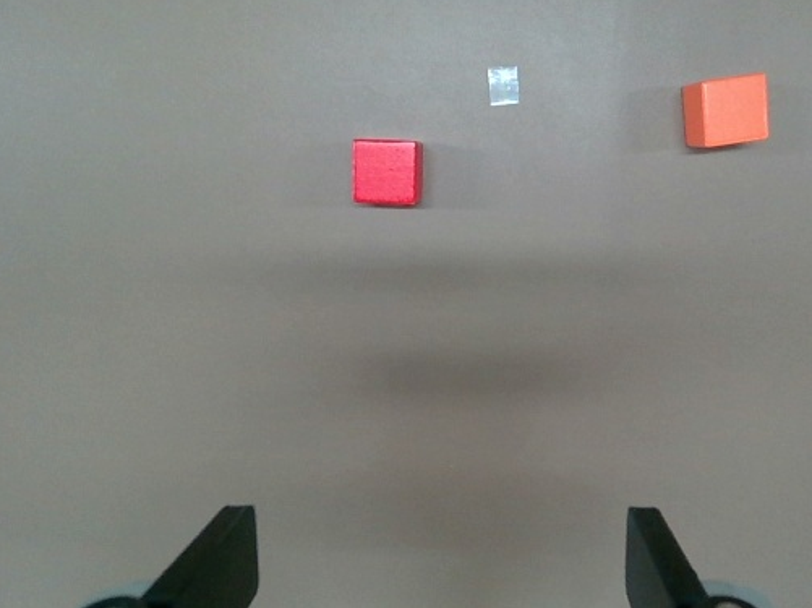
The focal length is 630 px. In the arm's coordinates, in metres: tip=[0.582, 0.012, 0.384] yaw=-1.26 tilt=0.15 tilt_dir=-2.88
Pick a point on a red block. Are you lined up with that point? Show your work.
Red block: pixel (386, 164)
Spot straight below the gripper: (474, 249)
Offset right in the image ≈ -0.064 m
Offset up in the image ≈ 0.076 m
Image right, in the arm's axes = (cos(yaw), sin(yaw)) = (cos(-1.26), sin(-1.26)) = (0.306, -0.952)
Image up, in the arm's axes = (-sin(yaw), cos(yaw)) = (0.952, 0.306)
Move = offset right × image right + offset up × image up = -0.064 × (0.306, -0.952) + 0.076 × (0.952, 0.306) = (0.053, 0.084) m
Goal = tip + move = (0.582, 0.012) + (0.053, 0.084) = (0.635, 0.096) m
Distance to move = √(0.053² + 0.084²) = 0.099 m
Lined up (within 0.02 m)? 0.099 ≥ 0.02, so no
